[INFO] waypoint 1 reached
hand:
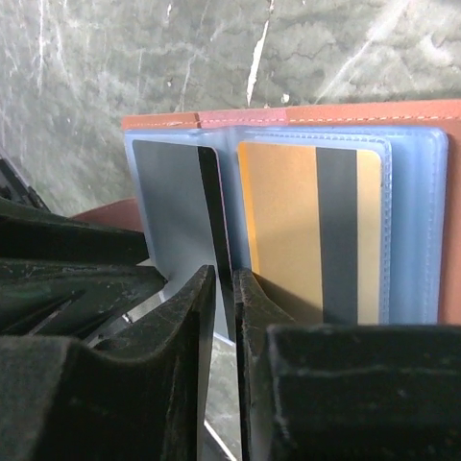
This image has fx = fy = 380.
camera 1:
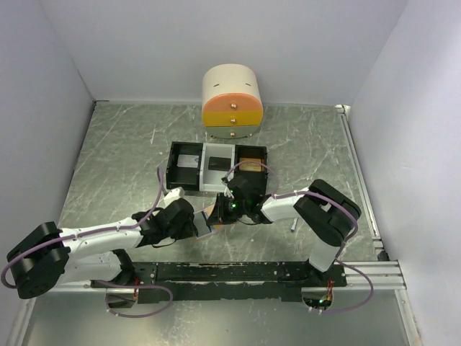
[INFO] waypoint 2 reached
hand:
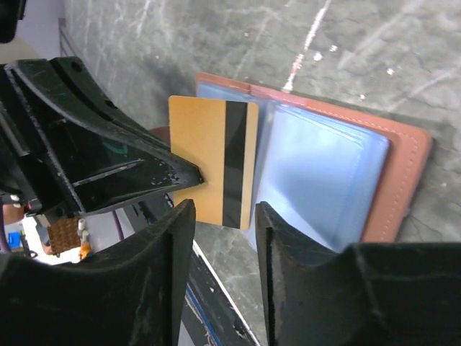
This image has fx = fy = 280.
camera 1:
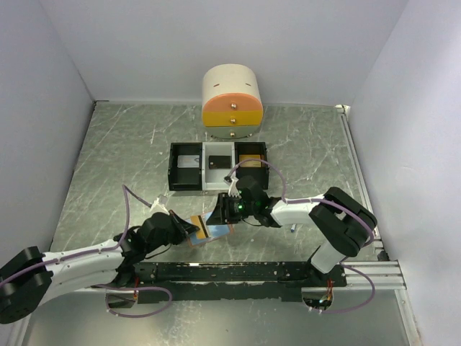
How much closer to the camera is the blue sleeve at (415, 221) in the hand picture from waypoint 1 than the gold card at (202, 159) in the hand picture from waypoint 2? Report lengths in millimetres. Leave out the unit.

91

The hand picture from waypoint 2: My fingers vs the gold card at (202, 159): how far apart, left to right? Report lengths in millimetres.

left 18

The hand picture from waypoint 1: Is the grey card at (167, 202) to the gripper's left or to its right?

left

